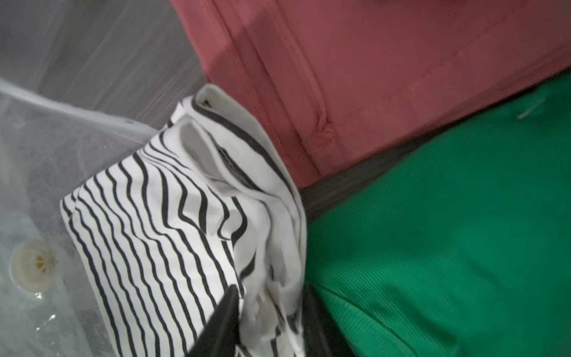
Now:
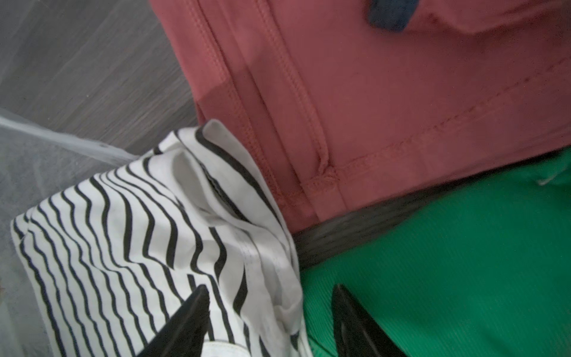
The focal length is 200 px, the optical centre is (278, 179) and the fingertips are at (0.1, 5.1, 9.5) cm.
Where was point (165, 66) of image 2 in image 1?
[178, 48]
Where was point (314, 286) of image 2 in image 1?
[319, 234]
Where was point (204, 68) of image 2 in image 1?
[211, 42]
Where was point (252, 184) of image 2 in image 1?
[259, 151]
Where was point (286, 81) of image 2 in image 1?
[285, 47]
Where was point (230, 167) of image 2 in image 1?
[233, 135]
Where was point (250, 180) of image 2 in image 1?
[257, 147]
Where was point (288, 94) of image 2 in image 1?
[288, 59]
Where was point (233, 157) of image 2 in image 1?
[235, 124]
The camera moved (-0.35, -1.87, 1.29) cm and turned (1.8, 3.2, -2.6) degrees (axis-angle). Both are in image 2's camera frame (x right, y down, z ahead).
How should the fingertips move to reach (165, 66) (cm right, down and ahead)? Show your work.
In image 1: (178, 48)
Lens distortion: small, but non-square pixels can throw off triangulation
Estimated depth ≈ 13.4 cm
Right of the camera ≈ -7.5 cm
Down from the camera ≈ -7.1 cm
From the fingertips = (right, down, depth) - fingertips = (-7.5, -7.1, 13.4) - (0.1, 5.1, 9.5) = (-7.6, -12.2, 3.9) cm
Between the fingers? no
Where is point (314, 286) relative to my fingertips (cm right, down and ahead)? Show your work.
In image 1: (319, 234)
Lens distortion: small
Without the rotation = (319, 234) rotated by (-1.8, -3.2, 2.6) degrees = (305, 242)
Shift in y = 242 - 286 = -44 px
Pixels from centre = 242 - 179 = 63 px
Depth = (focal length × move down - pixels from centre × move ahead) / shift = (200 × (-1.87) - 63 × 1.29) / (-44) = (-374 - 81.27) / (-44) = -455.27 / (-44) = 10.3 cm
Right of the camera ≈ 1.9 cm
Down from the camera ≈ 5.2 cm
From the fingertips = (right, down, depth) - fingertips = (1.9, 5.2, 10.3) - (0.1, 5.1, 9.5) = (1.8, 0.1, 0.8) cm
Between the fingers? maybe
